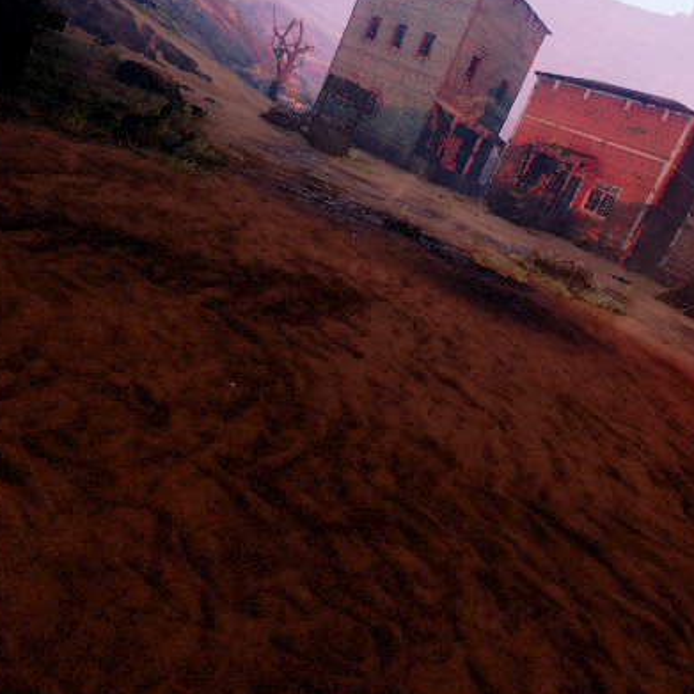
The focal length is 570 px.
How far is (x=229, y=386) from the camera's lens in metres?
2.66

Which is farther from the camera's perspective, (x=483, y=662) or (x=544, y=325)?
(x=544, y=325)

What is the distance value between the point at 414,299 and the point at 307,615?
3862mm

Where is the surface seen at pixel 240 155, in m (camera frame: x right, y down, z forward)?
(-1.69, -3.09, 8.90)

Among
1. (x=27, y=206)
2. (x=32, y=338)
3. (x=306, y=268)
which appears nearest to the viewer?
(x=32, y=338)

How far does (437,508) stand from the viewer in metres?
2.51

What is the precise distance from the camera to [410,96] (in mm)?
28918

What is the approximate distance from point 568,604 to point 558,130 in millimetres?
27169

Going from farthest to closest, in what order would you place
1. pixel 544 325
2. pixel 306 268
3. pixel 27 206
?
pixel 544 325, pixel 306 268, pixel 27 206

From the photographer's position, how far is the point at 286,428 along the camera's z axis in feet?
8.49

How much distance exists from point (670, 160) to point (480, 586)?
81.1ft

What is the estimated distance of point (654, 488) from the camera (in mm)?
3560

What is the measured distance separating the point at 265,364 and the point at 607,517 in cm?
195

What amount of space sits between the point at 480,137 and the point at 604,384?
1082 inches

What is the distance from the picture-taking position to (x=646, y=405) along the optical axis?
5310 mm

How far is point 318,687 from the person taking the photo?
1598 mm

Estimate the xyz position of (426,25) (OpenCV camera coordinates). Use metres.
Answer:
(4.26, -17.27, 28.03)

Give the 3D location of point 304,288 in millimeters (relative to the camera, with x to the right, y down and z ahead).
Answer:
(-315, -469, 4381)

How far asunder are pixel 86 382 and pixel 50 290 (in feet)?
2.67

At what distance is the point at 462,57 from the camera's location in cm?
2761

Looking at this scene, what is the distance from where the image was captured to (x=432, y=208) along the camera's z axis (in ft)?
46.5

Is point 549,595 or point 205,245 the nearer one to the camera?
point 549,595

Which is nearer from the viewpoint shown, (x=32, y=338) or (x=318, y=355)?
(x=32, y=338)
